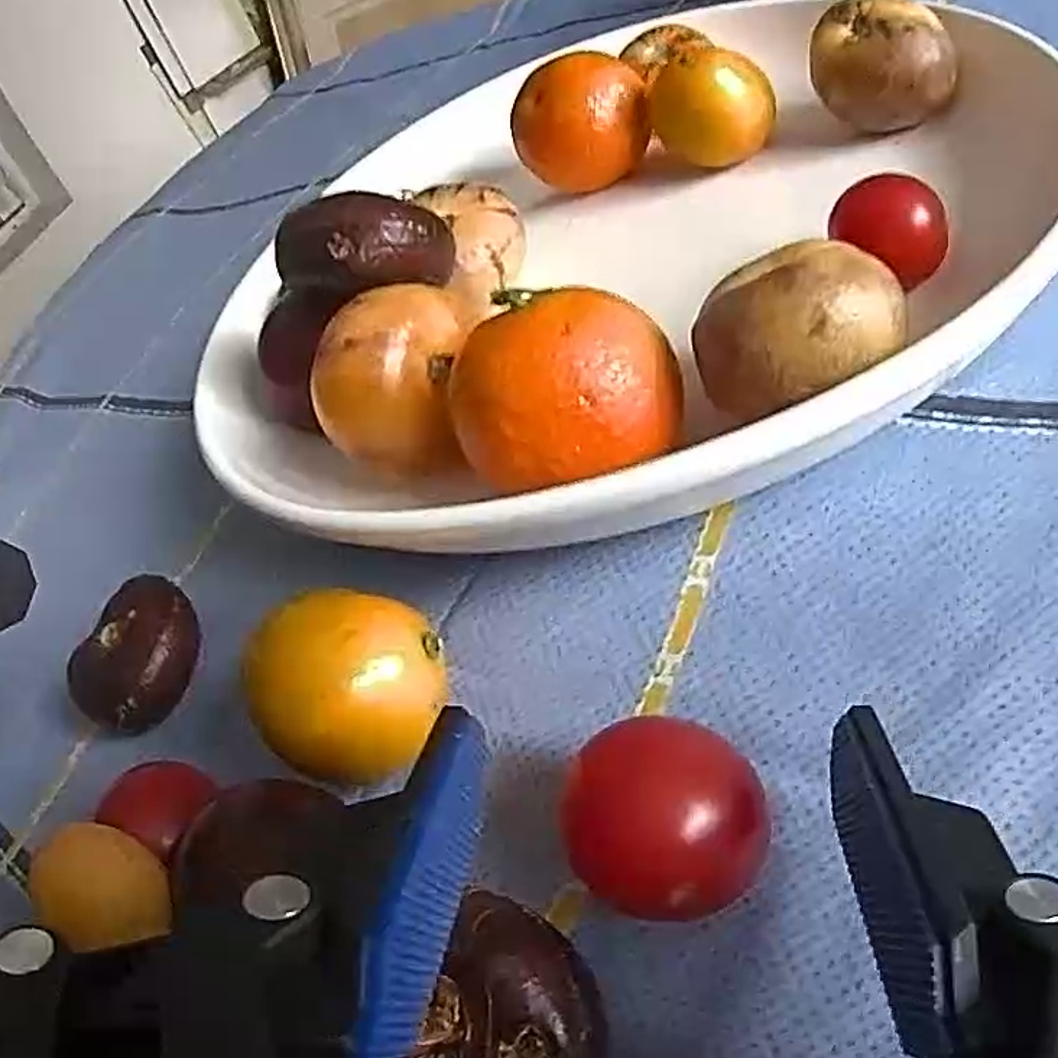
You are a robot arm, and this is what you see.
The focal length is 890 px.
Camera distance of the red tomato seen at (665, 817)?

4.5in

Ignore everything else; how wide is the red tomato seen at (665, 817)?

1.2in

